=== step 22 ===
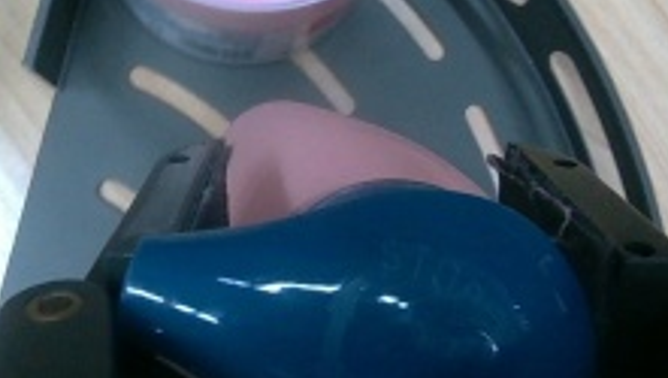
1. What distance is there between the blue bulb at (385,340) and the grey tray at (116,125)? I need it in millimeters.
178 millimeters
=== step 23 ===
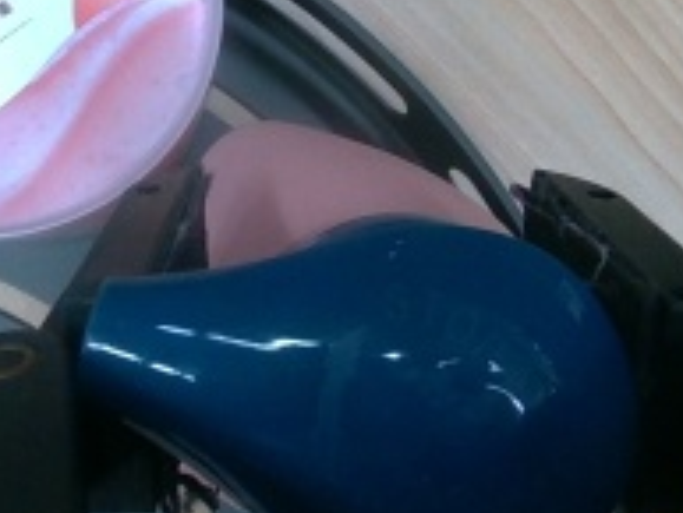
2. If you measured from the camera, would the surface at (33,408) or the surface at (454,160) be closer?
the surface at (33,408)
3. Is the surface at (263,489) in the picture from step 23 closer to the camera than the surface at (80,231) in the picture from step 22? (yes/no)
yes
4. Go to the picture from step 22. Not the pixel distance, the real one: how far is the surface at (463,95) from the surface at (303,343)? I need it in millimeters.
191 millimeters
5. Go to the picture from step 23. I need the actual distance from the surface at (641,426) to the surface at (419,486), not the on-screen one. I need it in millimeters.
25 millimeters
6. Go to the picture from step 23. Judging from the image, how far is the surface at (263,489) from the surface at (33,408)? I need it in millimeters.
23 millimeters
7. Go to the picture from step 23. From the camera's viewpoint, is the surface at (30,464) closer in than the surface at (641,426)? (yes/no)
yes
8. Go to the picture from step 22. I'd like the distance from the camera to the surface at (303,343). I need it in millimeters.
71 millimeters
